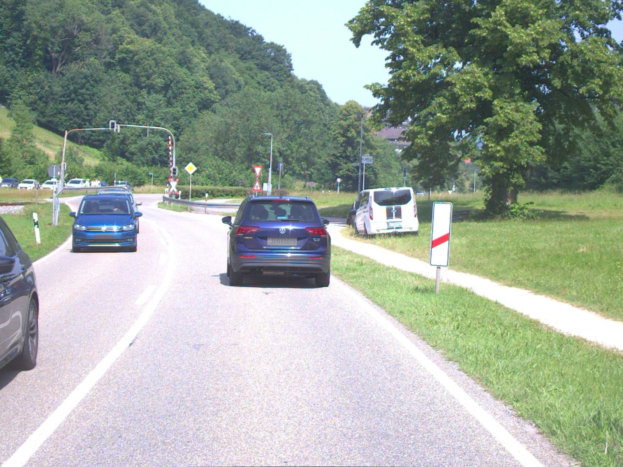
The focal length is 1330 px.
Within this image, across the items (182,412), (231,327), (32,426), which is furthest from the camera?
(231,327)

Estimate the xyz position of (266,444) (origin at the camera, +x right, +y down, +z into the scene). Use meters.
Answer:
(-0.29, 1.35, 8.56)

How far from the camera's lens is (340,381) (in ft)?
37.8

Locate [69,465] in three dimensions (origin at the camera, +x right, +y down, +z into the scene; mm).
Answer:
(-1423, 1358, 7845)

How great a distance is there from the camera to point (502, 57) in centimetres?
6098

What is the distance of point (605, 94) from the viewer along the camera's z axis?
68008 millimetres

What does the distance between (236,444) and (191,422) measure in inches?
40.0

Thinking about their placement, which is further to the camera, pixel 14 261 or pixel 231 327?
pixel 231 327

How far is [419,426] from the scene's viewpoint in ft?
30.7

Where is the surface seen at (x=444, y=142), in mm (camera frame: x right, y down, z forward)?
(6102, -4171, 61389)

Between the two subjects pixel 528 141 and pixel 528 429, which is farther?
pixel 528 141

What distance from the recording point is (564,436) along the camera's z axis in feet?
28.6

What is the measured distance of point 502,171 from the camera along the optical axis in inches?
2265

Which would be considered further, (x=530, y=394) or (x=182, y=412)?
(x=530, y=394)

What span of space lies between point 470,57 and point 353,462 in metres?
54.3

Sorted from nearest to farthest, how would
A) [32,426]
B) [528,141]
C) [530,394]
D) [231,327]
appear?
[32,426] → [530,394] → [231,327] → [528,141]

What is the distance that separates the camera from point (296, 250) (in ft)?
74.4

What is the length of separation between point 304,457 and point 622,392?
363cm

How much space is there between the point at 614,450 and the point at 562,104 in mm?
58897

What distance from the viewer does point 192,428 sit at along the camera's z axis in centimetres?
923

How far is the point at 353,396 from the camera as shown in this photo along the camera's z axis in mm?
10593

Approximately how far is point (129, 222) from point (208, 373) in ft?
86.4

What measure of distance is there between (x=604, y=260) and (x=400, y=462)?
76.3 ft
